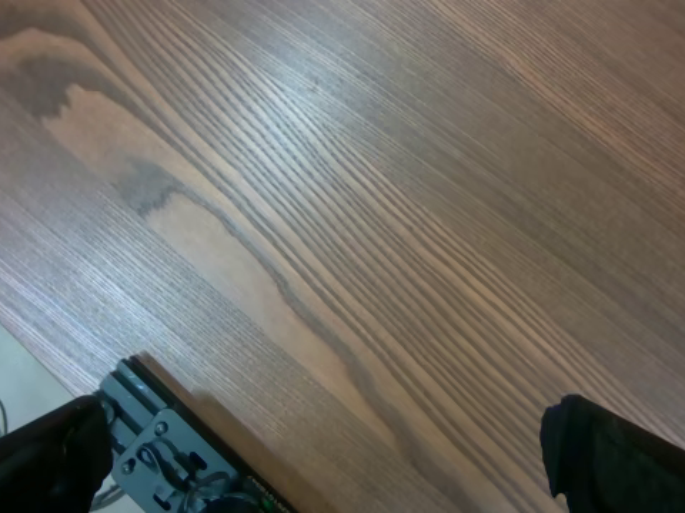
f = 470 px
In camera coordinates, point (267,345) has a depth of 352 millimeters.
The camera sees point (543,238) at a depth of 342 millimeters.
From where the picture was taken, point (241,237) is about 358 millimeters away.
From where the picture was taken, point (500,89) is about 350 millimeters away.
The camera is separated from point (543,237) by 342 millimeters.
